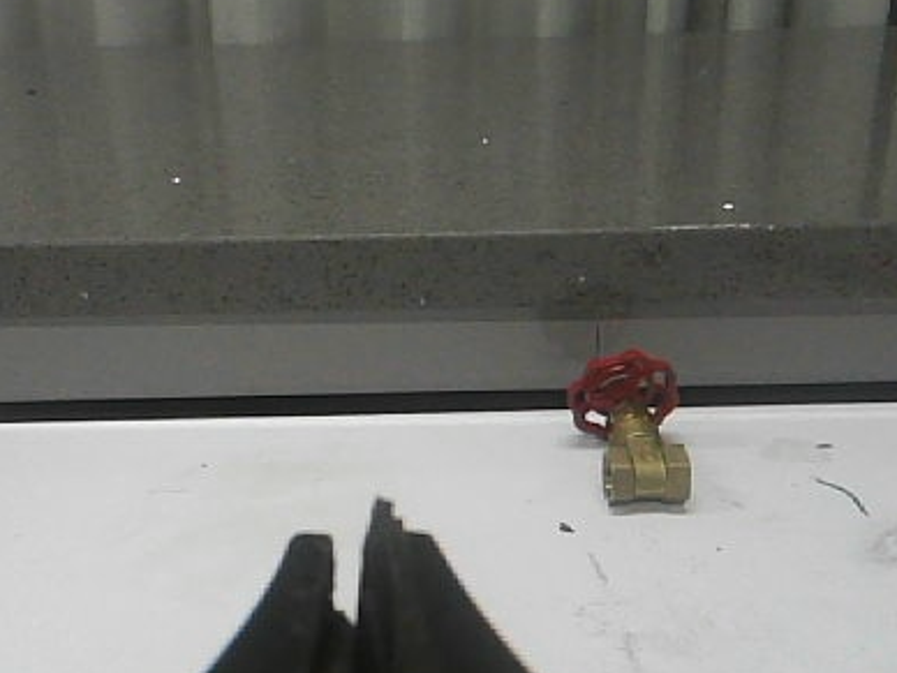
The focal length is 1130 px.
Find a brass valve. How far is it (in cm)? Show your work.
Position in the image: (646, 466)
Edge pixels: (606, 452), (685, 452)
Apparent size = 685 - 606 = 79 px
Real size ≈ 3.3 cm
Depth = focal length × real size / apparent size = 1130 × 3.3 / 79 = 47.2 cm
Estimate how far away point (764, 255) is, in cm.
54.3
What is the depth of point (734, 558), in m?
0.454
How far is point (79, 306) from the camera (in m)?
0.564
